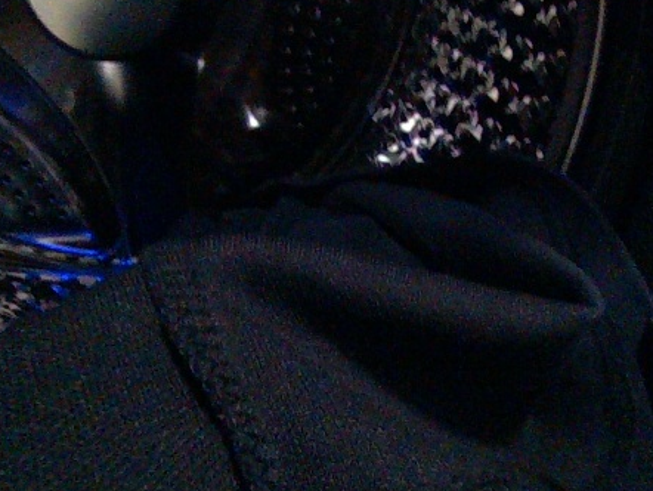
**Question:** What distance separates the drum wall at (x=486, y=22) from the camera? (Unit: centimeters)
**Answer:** That's 44.4 cm.

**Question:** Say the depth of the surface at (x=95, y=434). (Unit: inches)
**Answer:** 2.5 in from the camera.

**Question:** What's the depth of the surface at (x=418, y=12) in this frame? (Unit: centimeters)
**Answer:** It's about 50.6 cm away.

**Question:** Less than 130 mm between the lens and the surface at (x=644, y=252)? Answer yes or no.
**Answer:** No.

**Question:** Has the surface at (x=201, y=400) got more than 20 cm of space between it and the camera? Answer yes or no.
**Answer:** No.

